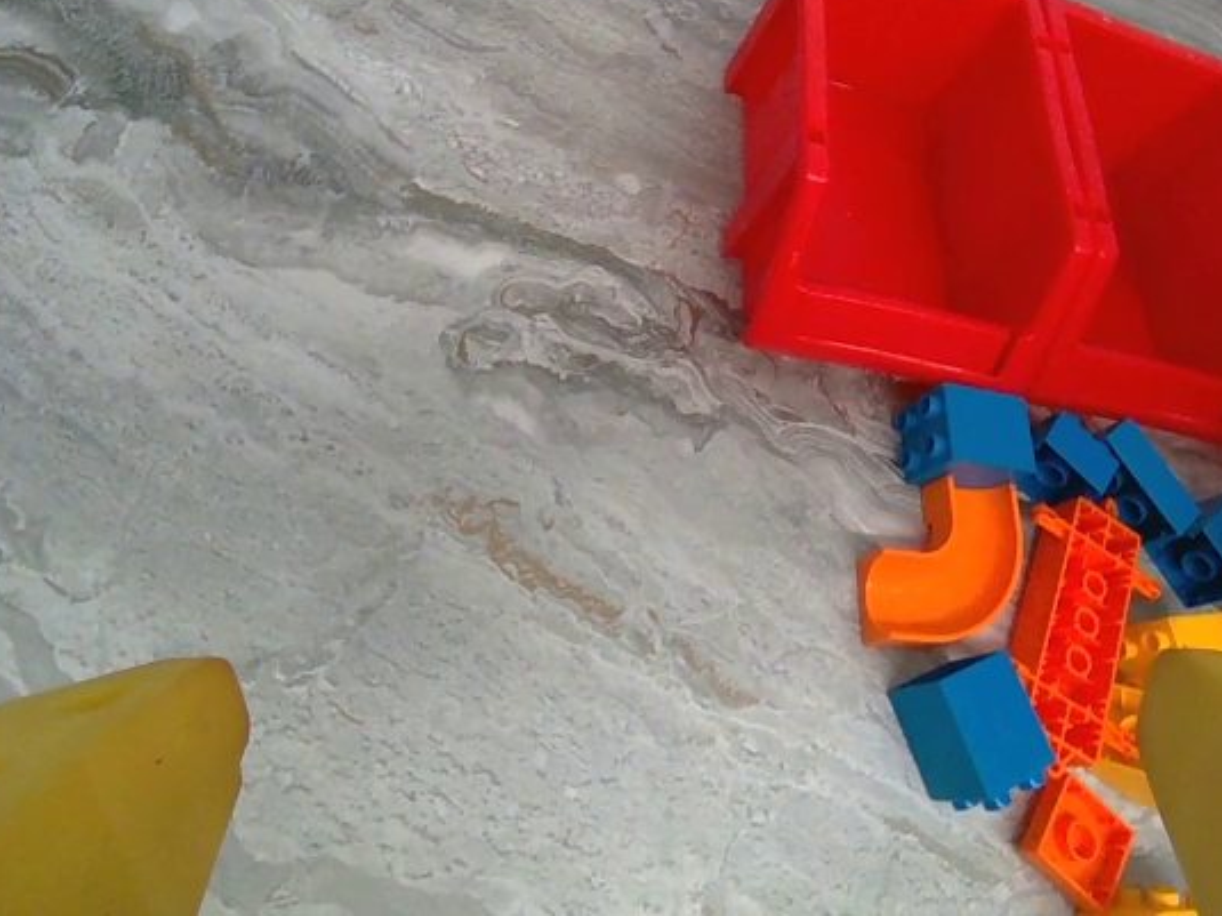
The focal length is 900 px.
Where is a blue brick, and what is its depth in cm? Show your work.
Position in the image: (981, 750)
Edges: (917, 762), (1030, 708)
Apparent size = sqrt((1030 - 917)**2 + (762 - 708)**2) = 125 px
True size ~ 4.2 cm
Depth = focal length * true size / apparent size = 900 * 4.2 / 125 = 30.2 cm
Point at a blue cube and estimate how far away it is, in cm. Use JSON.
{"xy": [1220, 563], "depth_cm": 36.3}
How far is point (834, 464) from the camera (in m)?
0.348
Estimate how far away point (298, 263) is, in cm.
30.5
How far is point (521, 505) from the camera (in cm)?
29.8
